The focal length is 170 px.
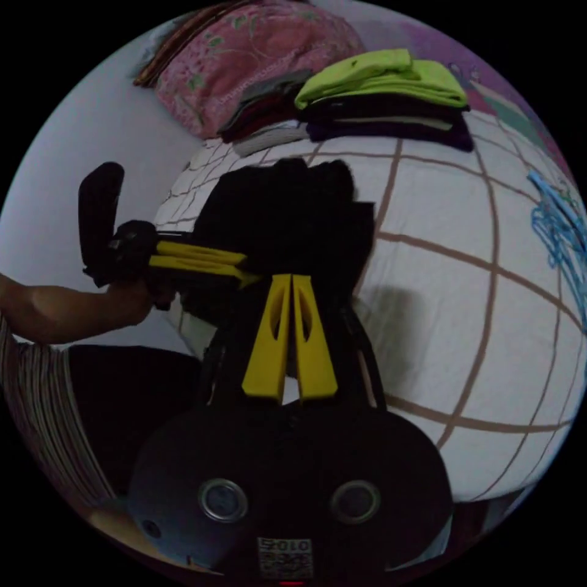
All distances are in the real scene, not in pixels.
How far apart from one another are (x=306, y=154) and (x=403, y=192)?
24.9cm

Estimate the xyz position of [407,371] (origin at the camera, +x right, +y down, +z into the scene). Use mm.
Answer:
(124, 79, 155)

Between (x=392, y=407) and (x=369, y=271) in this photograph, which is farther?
(x=369, y=271)

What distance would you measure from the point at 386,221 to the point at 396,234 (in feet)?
0.085

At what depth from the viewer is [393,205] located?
20.0 cm

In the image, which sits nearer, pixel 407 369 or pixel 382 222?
pixel 407 369

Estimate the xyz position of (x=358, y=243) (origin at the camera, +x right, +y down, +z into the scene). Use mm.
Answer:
(80, -71, 200)

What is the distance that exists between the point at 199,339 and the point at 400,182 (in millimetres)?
482

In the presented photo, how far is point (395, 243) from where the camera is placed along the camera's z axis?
0.626ft

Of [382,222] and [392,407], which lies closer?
[392,407]

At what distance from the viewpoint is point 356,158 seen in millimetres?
248

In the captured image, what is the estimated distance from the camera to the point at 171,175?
686 millimetres

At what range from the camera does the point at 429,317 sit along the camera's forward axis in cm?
15.6

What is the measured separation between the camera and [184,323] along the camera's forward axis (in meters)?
0.372

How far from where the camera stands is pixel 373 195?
21.7cm

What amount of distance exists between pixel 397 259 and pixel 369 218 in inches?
2.62

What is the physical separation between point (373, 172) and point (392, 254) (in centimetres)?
16.5

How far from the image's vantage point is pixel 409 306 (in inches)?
6.68

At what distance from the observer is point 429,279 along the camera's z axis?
0.537 feet

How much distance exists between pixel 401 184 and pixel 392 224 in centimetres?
8.2

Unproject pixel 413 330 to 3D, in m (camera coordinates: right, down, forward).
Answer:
(0.133, 0.034, 0.162)
